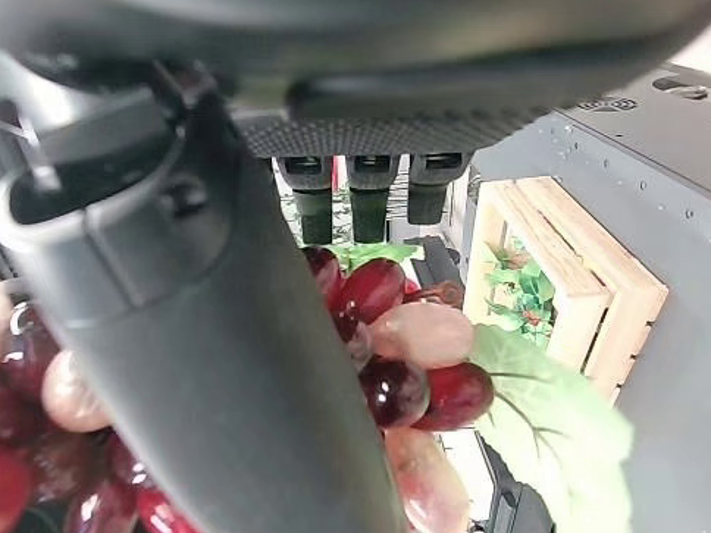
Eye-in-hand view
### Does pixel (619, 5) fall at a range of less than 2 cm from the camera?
no

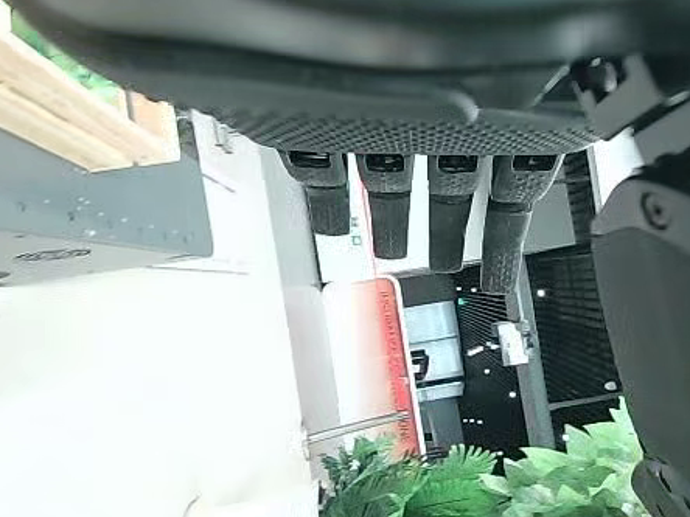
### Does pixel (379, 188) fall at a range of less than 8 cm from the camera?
no

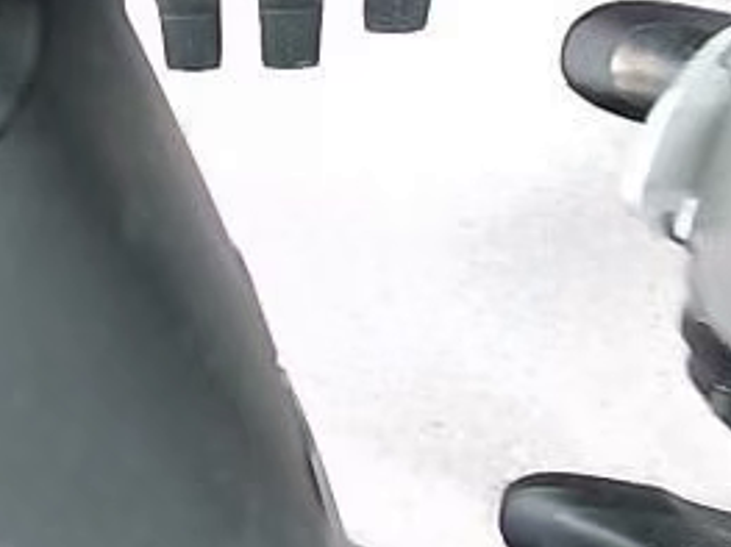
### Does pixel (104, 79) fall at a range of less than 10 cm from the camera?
yes

